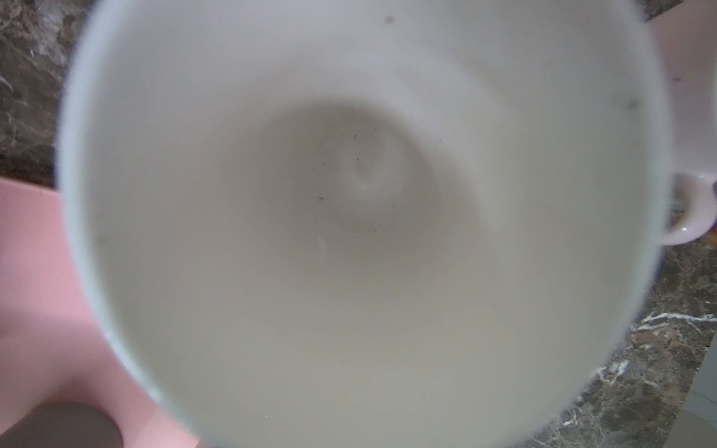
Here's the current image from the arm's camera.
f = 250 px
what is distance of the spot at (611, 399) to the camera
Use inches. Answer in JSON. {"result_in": 9.9}
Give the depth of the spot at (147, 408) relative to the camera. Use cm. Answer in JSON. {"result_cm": 20.0}
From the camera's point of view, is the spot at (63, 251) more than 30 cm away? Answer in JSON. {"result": false}
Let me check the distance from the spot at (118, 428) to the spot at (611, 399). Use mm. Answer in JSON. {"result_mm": 450}
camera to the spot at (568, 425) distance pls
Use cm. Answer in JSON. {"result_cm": 25.2}
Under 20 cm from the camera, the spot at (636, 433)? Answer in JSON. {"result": false}
